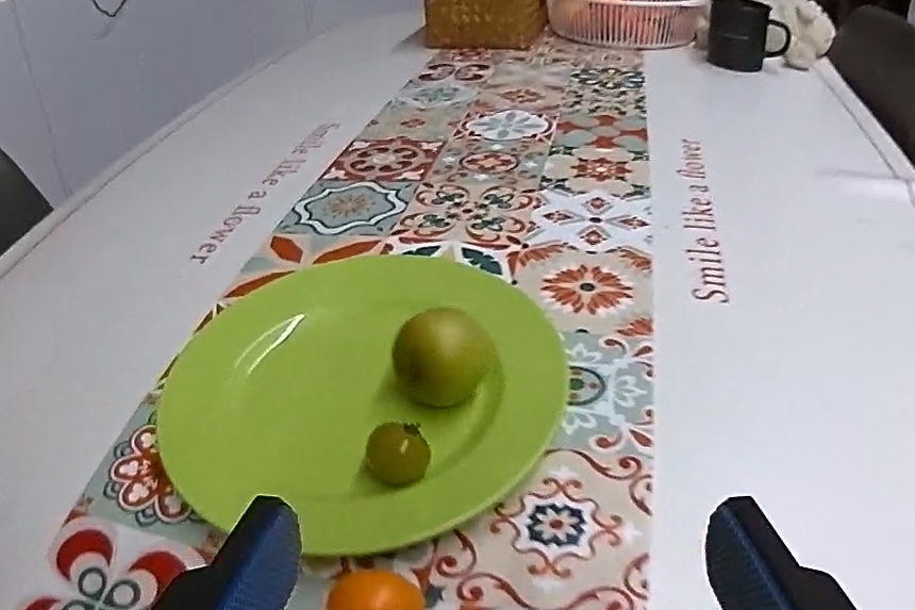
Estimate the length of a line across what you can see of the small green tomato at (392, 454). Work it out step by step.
Actual size ≈ 3.0 cm
Edge pixels: (365, 451), (430, 460)
Size in the image = sqrt((430 - 365)^2 + (460 - 451)^2) = 66 px
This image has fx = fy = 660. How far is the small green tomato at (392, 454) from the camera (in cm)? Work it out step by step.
Depth = focal length * actual size / size in the image = 660 * 3.0 / 66 = 30.0 cm
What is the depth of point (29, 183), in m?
0.572
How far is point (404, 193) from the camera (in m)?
0.540
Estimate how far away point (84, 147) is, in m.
1.115
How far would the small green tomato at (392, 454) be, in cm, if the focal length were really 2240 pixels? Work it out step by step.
Depth = focal length * actual size / size in the image = 2240 * 3.0 / 66 = 101.8 cm
